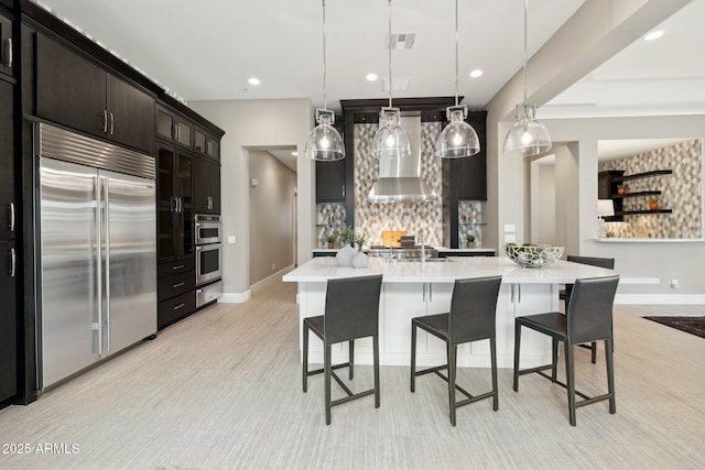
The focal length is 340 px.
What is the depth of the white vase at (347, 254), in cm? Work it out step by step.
Opposite edges: (349, 244), (340, 266)
Physical size ≈ 21.2 cm
Size in pixels = √((349 − 340)² + (266 − 244)²) = 24 px
Distance from the camera = focal length × physical size / size in pixels = 340 × 21.2 / 24 = 300.3 cm
